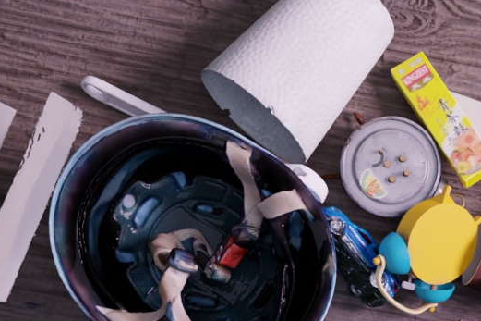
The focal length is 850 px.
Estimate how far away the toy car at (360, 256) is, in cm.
88.1
